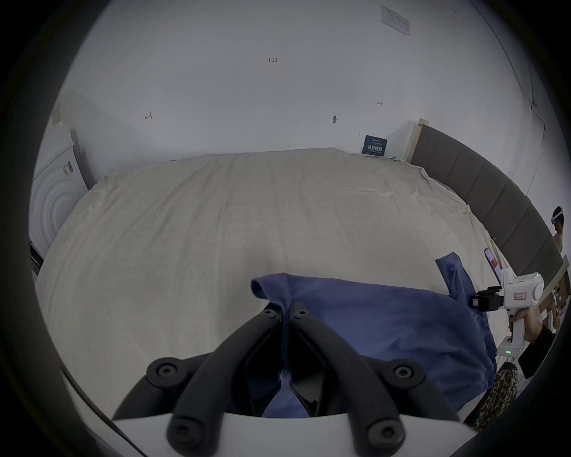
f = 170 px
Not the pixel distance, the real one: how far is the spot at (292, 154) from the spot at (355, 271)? 60.5 centimetres
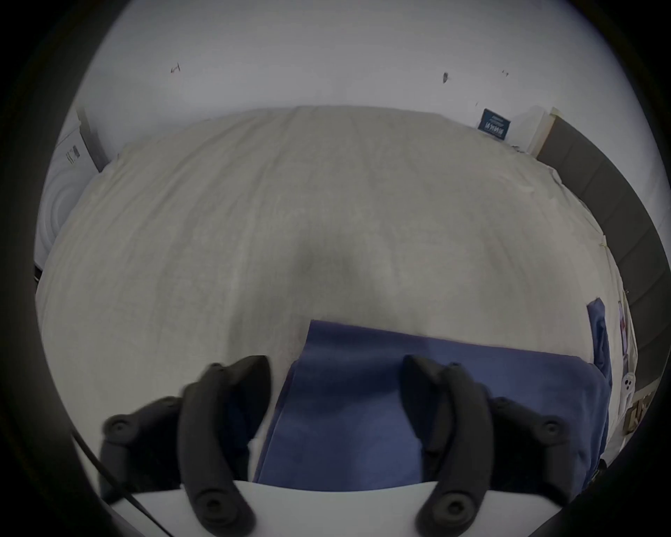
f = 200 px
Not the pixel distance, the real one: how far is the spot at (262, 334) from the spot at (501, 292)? 21.5 centimetres
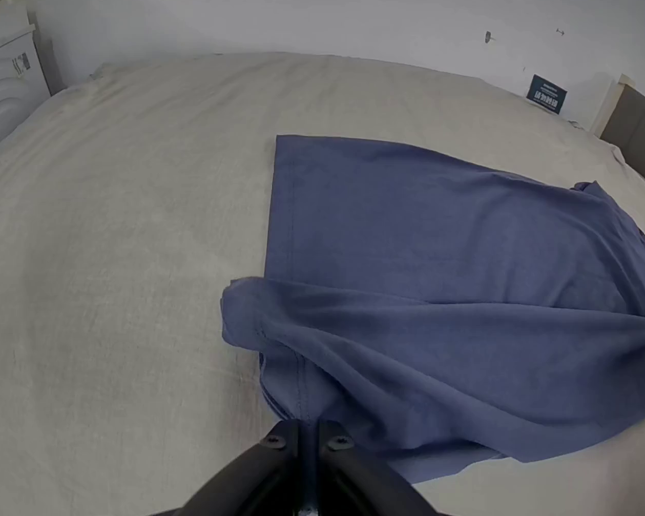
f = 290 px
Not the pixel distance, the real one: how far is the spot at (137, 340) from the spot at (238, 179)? 17.3 centimetres
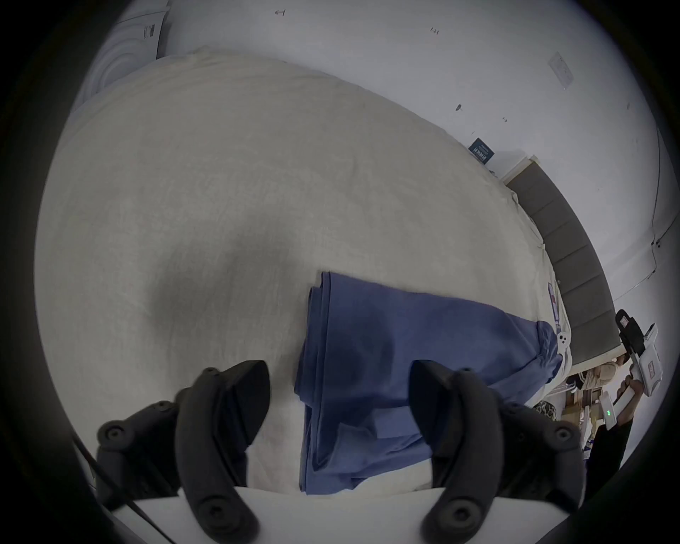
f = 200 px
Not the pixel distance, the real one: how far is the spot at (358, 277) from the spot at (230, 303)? 10.1 centimetres
